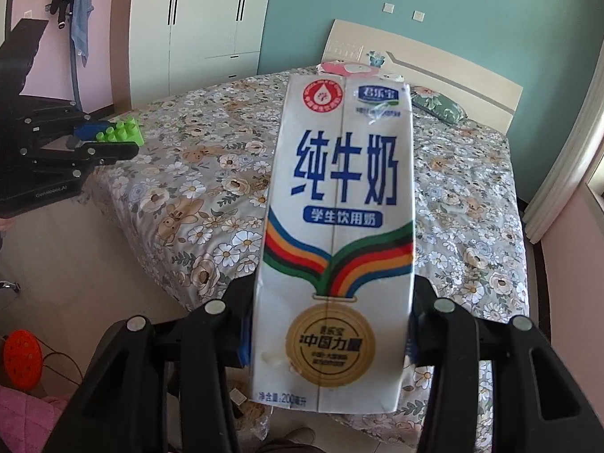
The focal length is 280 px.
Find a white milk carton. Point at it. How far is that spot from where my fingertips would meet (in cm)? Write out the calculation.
Where the fingertips would meet: pixel (330, 264), depth ≈ 12.9 cm
White milk carton: pixel (336, 245), depth ≈ 8.5 cm
Ahead = object depth − fingertip depth = 8.5 − 12.9 = -4.4 cm
Right of the fingertips ≈ 0.1 cm
Down from the fingertips ≈ -1.9 cm
Distance = √(ahead² + right² + down²) = √((-4.4)² + 0.1² + (-1.9)²) = 4.8 cm
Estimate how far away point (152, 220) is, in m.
0.62
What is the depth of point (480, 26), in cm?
169.5
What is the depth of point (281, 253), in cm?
8.5
